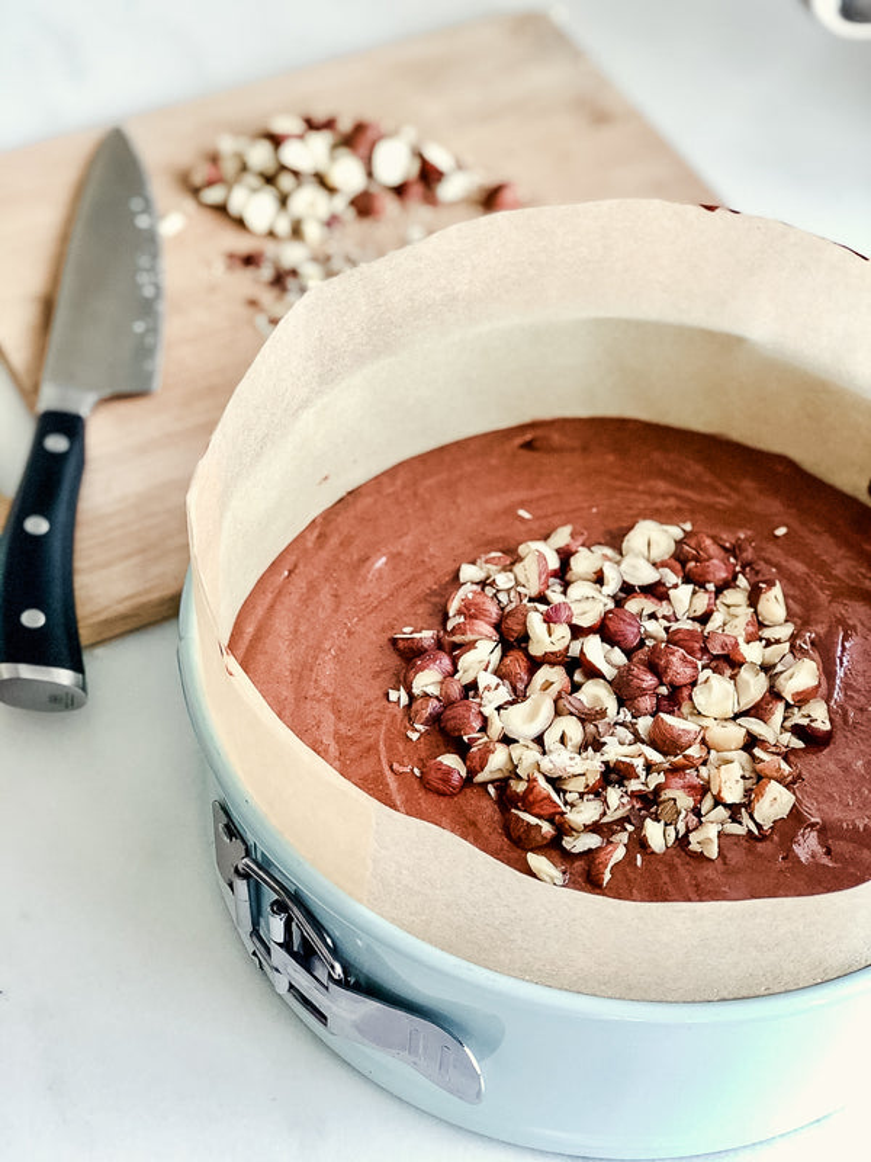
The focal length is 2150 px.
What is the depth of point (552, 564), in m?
0.890
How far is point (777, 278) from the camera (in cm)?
91.1
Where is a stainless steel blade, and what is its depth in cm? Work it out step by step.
Pixel: (108, 289)
Edges: (84, 414), (122, 132)
Span in the image = √((122 − 84)² + (414 − 132)²) = 285 px
Physical span ≈ 13.5 cm
Depth = focal length × physical span / span in the image = 2150 × 13.5 / 285 = 101.8 cm
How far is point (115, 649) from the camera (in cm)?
94.5
